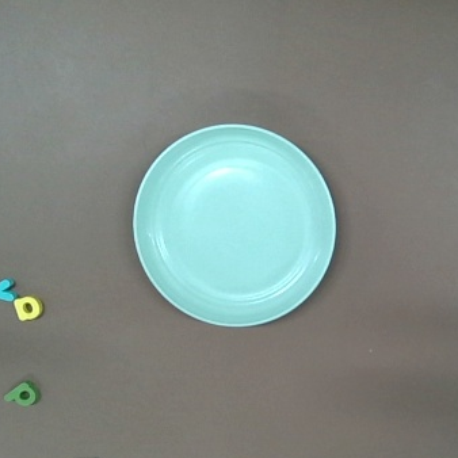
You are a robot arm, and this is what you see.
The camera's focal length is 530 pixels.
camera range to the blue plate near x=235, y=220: 535mm.
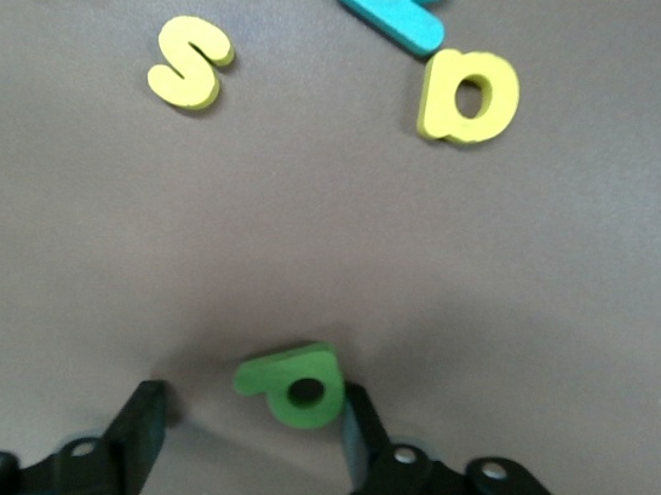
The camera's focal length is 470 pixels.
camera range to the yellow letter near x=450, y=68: 129mm.
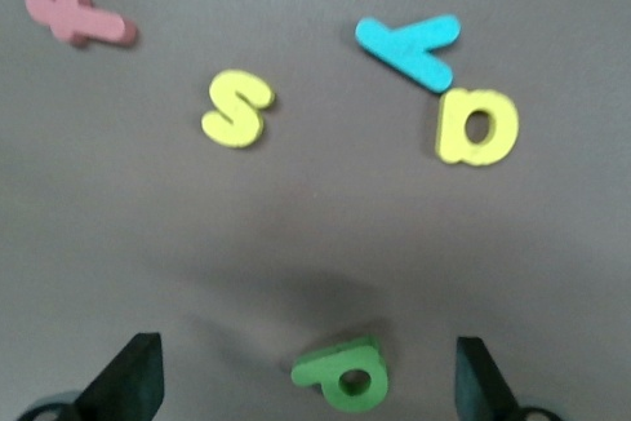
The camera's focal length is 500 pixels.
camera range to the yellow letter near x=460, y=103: 163mm.
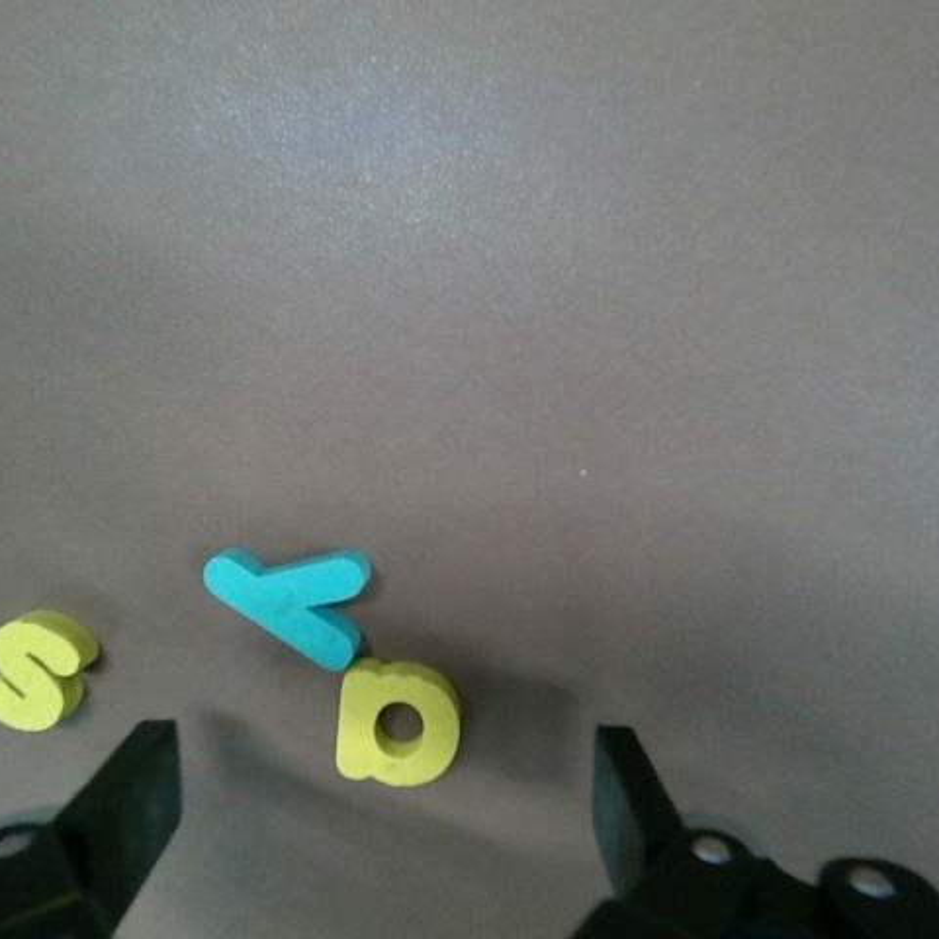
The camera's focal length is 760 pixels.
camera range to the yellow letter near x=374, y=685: 154mm.
